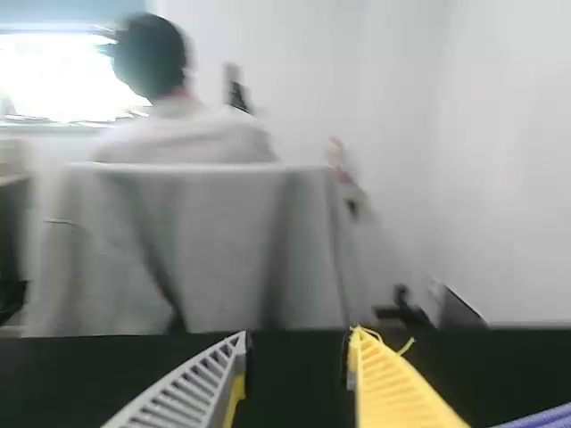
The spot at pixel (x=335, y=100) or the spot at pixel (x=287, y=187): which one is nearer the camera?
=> It's the spot at pixel (x=287, y=187).
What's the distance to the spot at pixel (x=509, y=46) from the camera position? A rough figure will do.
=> Depth: 1.4 m.
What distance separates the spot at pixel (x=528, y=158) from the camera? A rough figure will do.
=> 1.3 m, roughly.
